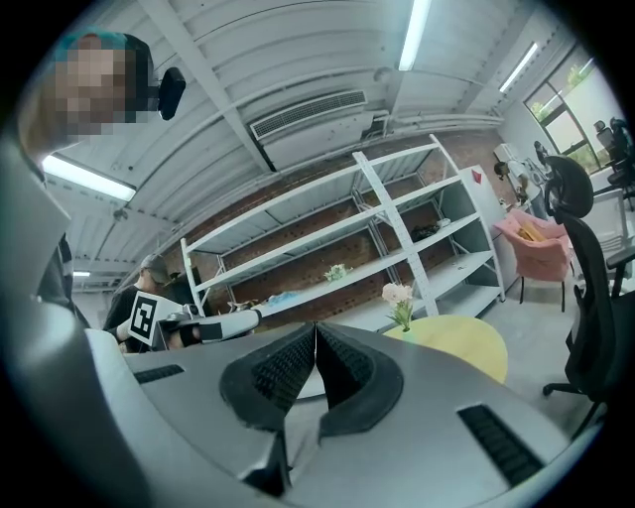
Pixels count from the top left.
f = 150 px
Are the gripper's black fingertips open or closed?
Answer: Closed, with the tips together
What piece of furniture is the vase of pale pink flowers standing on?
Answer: A round yellow table
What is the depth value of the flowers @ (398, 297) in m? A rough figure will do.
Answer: 0.5
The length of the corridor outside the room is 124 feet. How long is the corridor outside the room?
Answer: The corridor outside the room is 124 feet long.
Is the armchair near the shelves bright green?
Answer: No, it's pink
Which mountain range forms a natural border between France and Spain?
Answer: The Pyrenees form a natural border between France and Spain.
